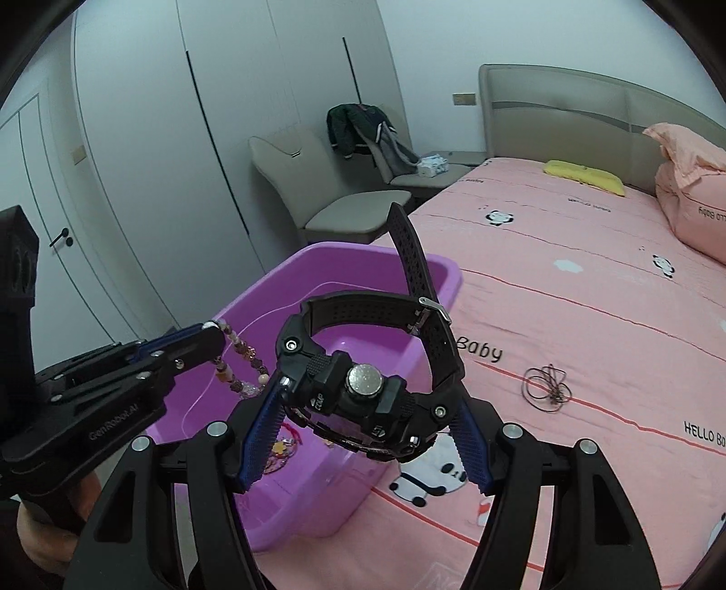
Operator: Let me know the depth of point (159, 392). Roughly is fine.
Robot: Point (159, 392) sits about 9 cm away.
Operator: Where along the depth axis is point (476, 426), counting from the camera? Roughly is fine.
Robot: Around 8 cm.
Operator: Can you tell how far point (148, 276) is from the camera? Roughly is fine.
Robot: Somewhere near 89 cm.
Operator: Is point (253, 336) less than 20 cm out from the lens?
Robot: No.
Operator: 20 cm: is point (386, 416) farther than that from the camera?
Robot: No.
